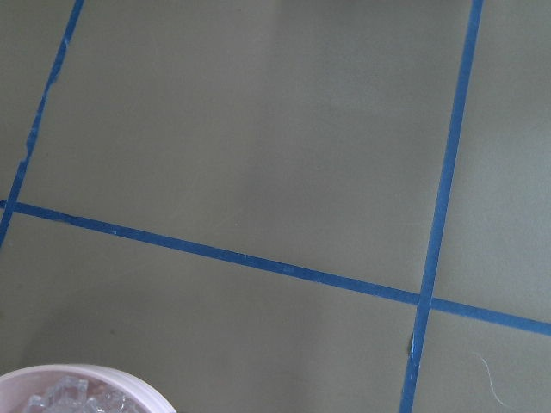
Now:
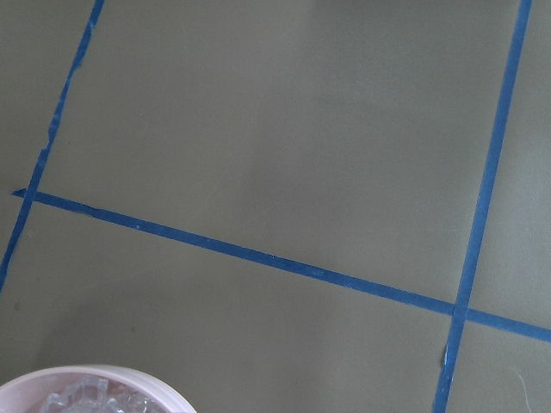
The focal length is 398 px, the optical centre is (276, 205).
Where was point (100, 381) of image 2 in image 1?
[80, 382]
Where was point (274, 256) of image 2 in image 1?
[246, 255]
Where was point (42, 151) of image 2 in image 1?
[21, 163]
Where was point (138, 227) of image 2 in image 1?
[115, 233]
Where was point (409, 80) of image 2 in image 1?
[369, 83]
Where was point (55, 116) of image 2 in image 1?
[33, 129]
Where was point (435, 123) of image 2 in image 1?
[395, 123]
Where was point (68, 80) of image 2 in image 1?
[45, 94]
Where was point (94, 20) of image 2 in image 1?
[68, 36]
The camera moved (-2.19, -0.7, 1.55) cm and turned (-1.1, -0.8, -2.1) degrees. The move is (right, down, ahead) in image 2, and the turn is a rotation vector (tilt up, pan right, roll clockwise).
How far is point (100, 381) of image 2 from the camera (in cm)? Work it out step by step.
Same point in image 1: (80, 382)
Lens distortion: small
Without the rotation = (80, 382) rotated by (1.1, 0.8, 2.1) degrees = (82, 365)
Disparity in x = 82 - 100 = -18 px
Pixels from centre = 82 - 276 = -194 px
Depth = (focal length * move right - pixels from centre * move ahead) / disparity = (398 * (-2.19) - (-194) * 1.55) / (-18) = (-871.62 - (-300.7)) / (-18) = -570.92 / (-18) = 31.7 cm
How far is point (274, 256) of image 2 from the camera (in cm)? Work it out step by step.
Same point in image 1: (246, 255)
Lens distortion: small
Without the rotation = (246, 255) rotated by (1.1, 0.8, 2.1) degrees = (250, 246)
Disparity in x = 250 - 274 = -24 px
Pixels from centre = 250 - 276 = -26 px
Depth = (focal length * move right - pixels from centre * move ahead) / disparity = (398 * (-2.19) - (-26) * 1.55) / (-24) = (-871.62 - (-40.3)) / (-24) = -831.32 / (-24) = 34.6 cm
